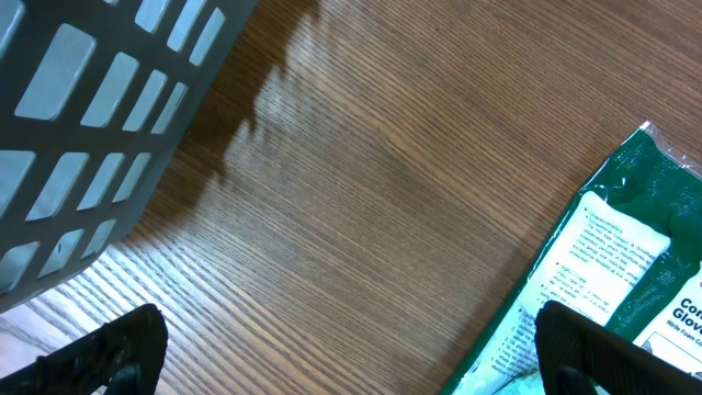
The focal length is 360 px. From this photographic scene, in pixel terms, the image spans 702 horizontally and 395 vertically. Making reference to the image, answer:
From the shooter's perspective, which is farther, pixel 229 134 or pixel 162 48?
pixel 229 134

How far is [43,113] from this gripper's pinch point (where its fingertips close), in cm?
11.3

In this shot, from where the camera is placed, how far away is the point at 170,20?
14.3 cm

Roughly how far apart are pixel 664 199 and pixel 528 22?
12.4cm

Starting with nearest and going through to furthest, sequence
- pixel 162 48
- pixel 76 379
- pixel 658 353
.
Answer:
pixel 76 379, pixel 162 48, pixel 658 353

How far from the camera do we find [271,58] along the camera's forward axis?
0.207 metres

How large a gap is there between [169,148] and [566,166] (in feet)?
0.752

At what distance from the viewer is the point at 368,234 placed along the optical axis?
0.211 m

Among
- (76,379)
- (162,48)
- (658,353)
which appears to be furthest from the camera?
(658,353)

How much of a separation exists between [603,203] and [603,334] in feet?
0.491

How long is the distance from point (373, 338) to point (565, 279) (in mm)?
115

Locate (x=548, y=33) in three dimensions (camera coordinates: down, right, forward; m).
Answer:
(-0.094, 0.112, 0.201)

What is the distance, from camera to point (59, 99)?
4.42 inches

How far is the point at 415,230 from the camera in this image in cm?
21.0

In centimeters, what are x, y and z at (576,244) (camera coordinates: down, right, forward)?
(2.6, 12.4, 19.7)

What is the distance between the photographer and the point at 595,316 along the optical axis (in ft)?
0.648

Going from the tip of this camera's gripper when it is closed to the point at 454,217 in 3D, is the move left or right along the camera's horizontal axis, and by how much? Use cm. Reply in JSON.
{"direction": "right", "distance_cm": 6.1}

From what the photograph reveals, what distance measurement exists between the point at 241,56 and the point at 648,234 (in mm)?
251

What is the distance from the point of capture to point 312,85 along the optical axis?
0.208 metres

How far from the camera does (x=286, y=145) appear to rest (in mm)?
210

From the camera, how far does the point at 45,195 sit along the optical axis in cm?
13.0

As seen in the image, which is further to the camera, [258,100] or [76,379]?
[258,100]

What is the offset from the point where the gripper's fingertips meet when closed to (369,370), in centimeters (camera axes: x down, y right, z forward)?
(7.1, 1.1, 12.1)

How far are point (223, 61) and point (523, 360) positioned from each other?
0.244 meters

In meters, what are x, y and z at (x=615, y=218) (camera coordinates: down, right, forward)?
(0.012, 0.145, 0.195)

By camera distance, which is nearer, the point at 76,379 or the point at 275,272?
the point at 76,379

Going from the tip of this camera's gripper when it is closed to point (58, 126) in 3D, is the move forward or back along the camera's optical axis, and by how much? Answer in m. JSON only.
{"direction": "forward", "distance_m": 0.023}
